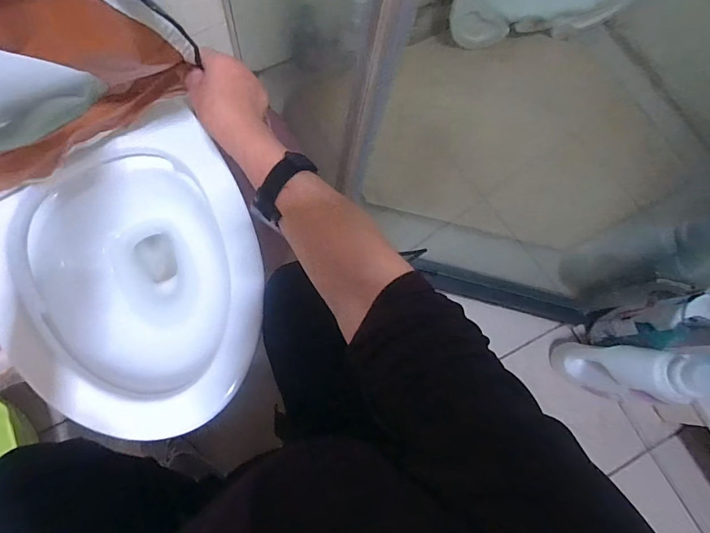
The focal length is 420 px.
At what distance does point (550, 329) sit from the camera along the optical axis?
92.7 centimetres

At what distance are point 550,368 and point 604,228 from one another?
11.90 inches

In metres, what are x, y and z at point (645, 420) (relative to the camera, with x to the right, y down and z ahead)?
(0.573, 0.306, 0.904)

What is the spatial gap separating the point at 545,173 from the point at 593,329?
1.248 feet

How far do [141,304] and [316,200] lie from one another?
461 mm

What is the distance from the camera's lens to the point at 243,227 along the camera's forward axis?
0.536m

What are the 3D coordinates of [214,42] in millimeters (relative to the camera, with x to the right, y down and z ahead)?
(-290, -458, 831)

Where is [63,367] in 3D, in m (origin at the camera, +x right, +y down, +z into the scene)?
(-0.352, 0.121, 0.473)

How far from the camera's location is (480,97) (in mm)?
1044

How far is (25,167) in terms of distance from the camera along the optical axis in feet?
1.442

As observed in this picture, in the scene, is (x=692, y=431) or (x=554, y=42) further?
(x=554, y=42)

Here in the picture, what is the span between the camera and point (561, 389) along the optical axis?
938 mm

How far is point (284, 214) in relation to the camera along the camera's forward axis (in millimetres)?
377

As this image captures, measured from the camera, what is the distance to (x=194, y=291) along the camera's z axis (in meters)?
0.688

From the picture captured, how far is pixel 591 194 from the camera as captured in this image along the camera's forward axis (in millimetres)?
1000

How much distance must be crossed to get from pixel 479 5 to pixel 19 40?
34.99 inches

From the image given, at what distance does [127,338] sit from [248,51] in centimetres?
65.2

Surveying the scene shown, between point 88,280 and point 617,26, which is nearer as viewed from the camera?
point 88,280

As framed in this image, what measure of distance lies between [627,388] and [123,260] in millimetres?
876

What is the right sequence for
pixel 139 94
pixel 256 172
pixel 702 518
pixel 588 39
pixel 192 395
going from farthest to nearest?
pixel 588 39 > pixel 702 518 > pixel 192 395 > pixel 139 94 > pixel 256 172

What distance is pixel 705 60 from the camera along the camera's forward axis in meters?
1.012

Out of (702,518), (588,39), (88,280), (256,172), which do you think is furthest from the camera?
(588,39)
